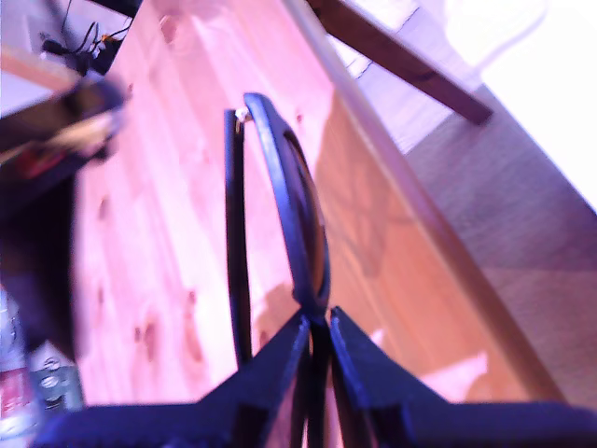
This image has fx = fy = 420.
(1) Which one is deeper in the image, the bridge at [317, 327] or the spot at pixel [66, 152]?
Solution: spot at pixel [66, 152]
(2) 10 inches: is the sunglasses at [298, 215] farther than that from the camera?
Solution: no
(3) How far into the scene is the spot at pixel [446, 349], counting from the camera, in inches? Digits only.
Solution: 8.6
